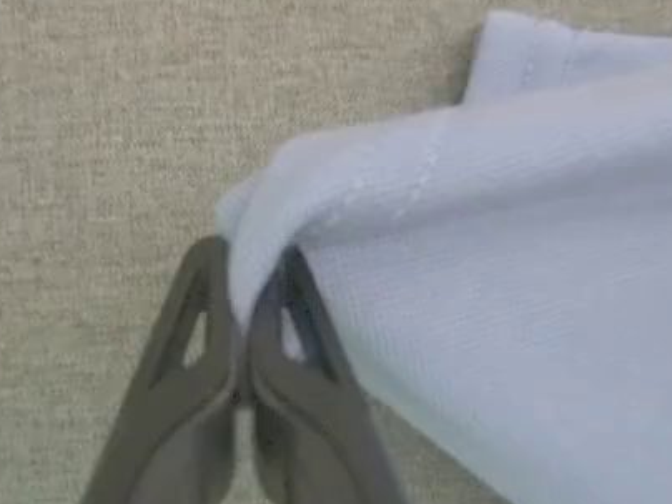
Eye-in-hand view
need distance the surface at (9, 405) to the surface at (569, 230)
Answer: 4.5 inches
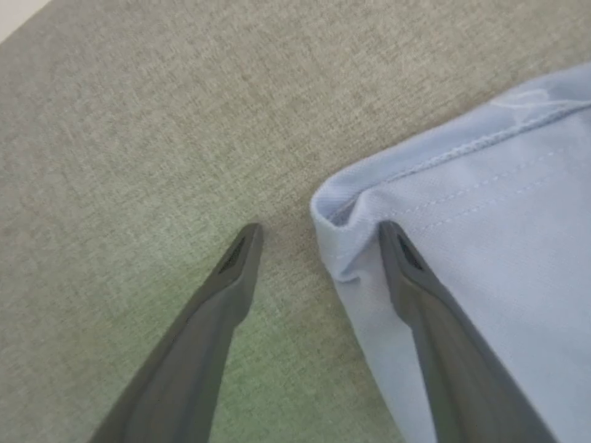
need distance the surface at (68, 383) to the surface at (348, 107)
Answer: 5.3 inches
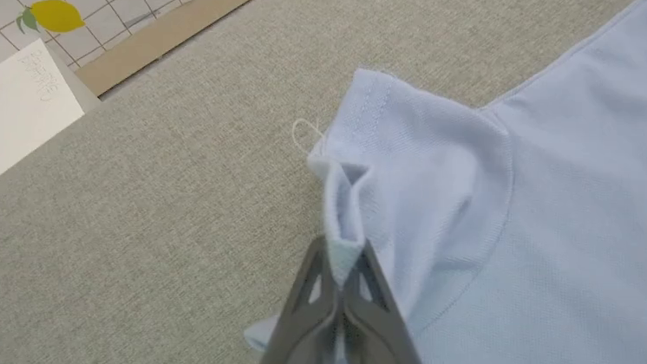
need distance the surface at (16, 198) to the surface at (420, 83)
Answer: 8.2 inches
